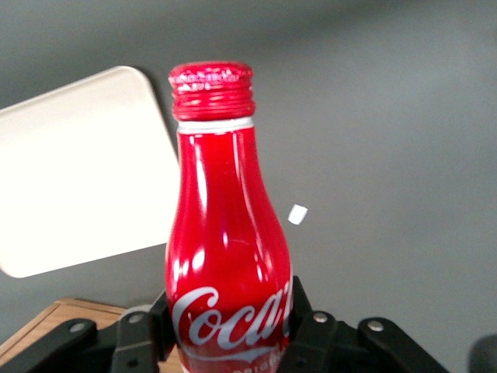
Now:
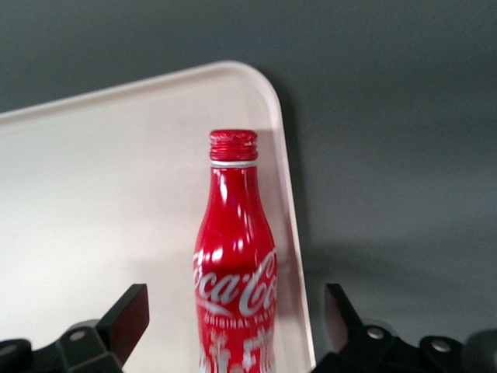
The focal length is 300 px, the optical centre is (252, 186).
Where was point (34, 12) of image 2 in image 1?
[14, 48]
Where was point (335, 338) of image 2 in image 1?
on the gripper
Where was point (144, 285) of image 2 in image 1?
on the gripper
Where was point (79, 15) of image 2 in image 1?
[40, 47]
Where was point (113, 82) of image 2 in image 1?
[66, 81]
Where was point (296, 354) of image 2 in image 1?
hidden
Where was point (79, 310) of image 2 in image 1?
[70, 208]
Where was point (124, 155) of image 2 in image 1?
[79, 119]
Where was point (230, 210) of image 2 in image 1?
moved
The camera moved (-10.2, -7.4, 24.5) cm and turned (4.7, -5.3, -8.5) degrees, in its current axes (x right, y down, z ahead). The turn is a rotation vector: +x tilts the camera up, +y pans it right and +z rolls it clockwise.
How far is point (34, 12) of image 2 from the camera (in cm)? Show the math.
Same point in image 1: (14, 48)
Lens distortion: small
Corrected for the turn = (14, 48) rotated by (-4.7, 5.3, 8.5) degrees = (82, 56)
Shift in x = 82 − 34 = 48 px
Pixels from centre = 82 − 252 = -170 px
Depth = (focal length × move right − pixels from centre × move ahead) / shift = (300 × (-10.2) − (-170) × 24.5) / 48 = (-3060 − (-4165)) / 48 = 1105 / 48 = 23.0 cm
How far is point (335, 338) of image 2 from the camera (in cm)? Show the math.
Same point in image 1: it moves with the camera, so can't triangulate
Depth ≈ 11.9 cm
